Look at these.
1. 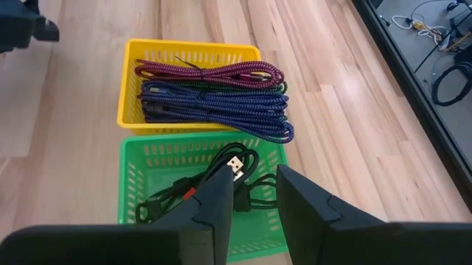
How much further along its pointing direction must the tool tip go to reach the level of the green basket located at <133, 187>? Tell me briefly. I'd say 85 mm.
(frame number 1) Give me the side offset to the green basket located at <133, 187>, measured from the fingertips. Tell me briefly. 100 mm left to line up with the green basket located at <133, 187>.
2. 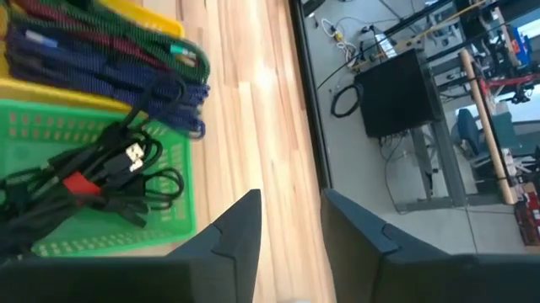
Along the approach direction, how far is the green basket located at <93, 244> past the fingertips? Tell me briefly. Close to 79 mm.
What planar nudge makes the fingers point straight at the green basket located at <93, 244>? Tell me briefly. The offset is 148 mm left and 87 mm down.
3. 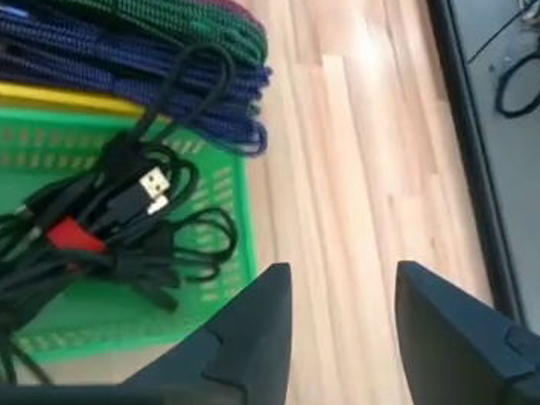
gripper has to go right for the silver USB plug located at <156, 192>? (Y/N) N.
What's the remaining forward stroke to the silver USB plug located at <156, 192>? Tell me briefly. Close to 149 mm.
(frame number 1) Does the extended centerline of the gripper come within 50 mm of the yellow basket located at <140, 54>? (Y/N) N.
